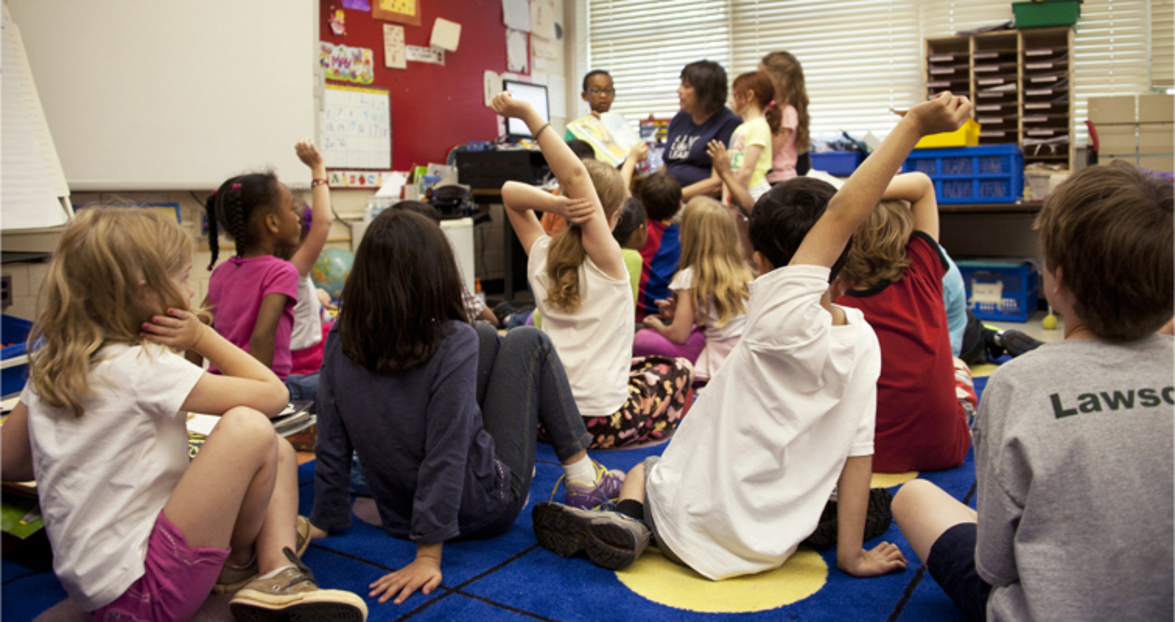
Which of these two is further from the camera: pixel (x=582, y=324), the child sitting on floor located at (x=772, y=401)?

pixel (x=582, y=324)

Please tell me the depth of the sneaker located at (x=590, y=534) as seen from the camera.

about 1.80 m

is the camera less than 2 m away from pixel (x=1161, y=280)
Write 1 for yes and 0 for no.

1

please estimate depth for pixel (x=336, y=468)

about 1.85 m

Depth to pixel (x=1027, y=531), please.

about 1.27 m

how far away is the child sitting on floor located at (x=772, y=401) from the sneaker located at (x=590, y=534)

about 0.40 m

